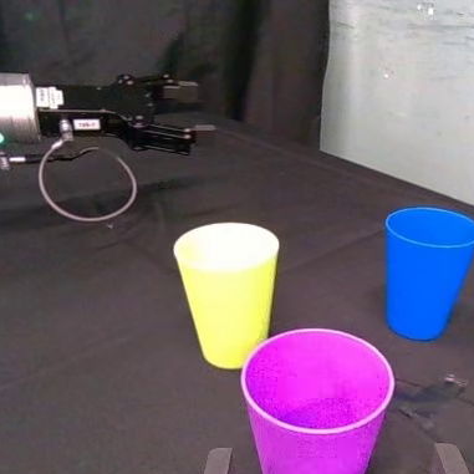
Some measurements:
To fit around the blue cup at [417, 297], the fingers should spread 5.3 cm.
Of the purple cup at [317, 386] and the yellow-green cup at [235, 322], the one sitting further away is the yellow-green cup.
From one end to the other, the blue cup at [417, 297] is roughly 9.5 cm.
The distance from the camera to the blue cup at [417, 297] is 33.4 cm.
